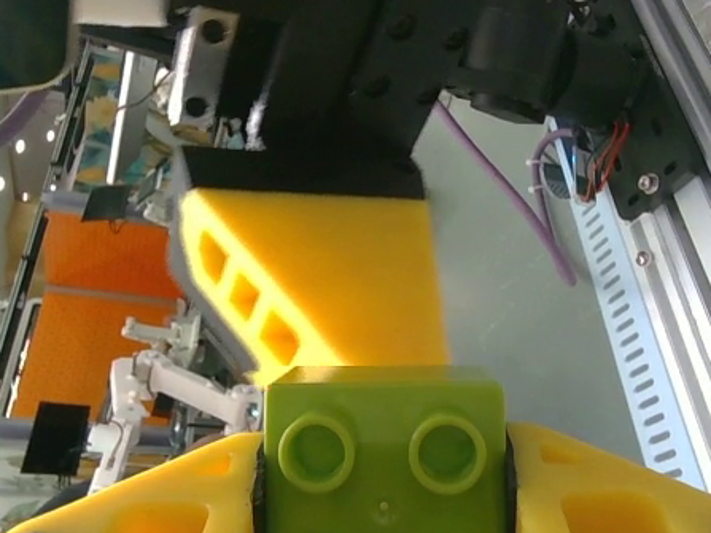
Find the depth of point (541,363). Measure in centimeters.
about 50.7 centimeters
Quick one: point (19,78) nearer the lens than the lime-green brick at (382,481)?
no
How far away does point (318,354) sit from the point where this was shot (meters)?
about 0.111 meters
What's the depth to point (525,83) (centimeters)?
about 38.5 centimeters
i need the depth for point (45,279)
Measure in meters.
about 3.763 meters
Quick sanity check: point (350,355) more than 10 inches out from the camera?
no
